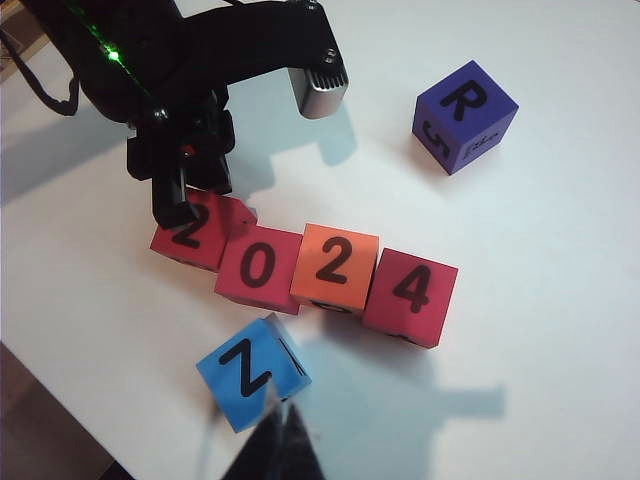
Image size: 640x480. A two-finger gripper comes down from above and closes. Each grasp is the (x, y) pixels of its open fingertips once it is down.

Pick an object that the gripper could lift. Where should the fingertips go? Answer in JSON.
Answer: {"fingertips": [[423, 87], [489, 168]]}

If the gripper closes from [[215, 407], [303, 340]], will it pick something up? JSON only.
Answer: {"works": true}

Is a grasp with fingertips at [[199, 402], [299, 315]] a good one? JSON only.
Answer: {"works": true}

